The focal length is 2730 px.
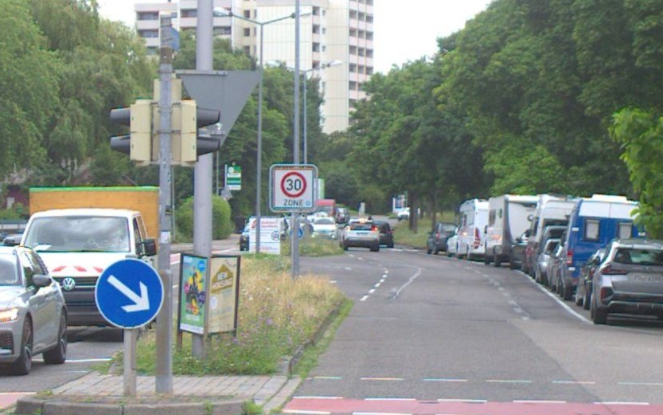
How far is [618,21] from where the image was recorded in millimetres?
45542

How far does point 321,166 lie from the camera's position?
183 ft

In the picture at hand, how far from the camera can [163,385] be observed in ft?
86.8

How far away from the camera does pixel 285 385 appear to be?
88.6ft

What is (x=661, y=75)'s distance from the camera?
46865 mm

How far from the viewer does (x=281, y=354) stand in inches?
1217

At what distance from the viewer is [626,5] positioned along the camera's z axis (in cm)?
4623
